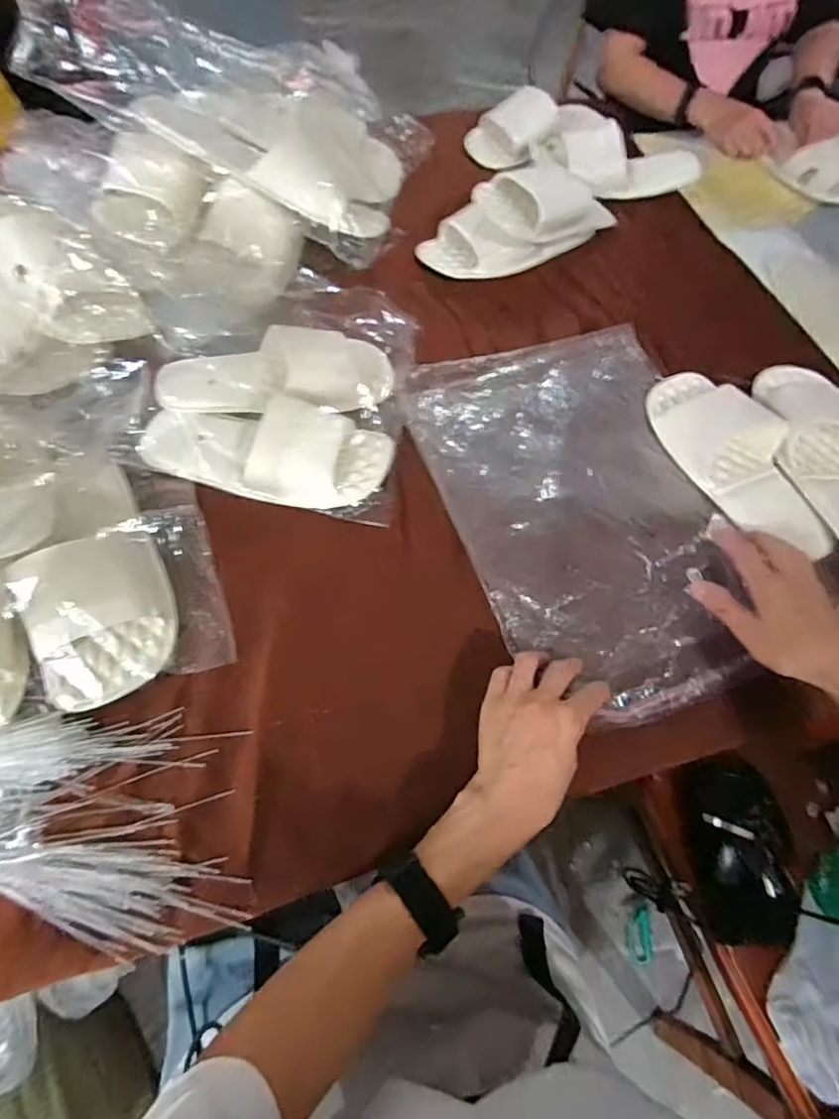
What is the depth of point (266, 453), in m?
0.48
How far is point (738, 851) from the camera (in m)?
0.66
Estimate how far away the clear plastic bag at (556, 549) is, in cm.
52.7
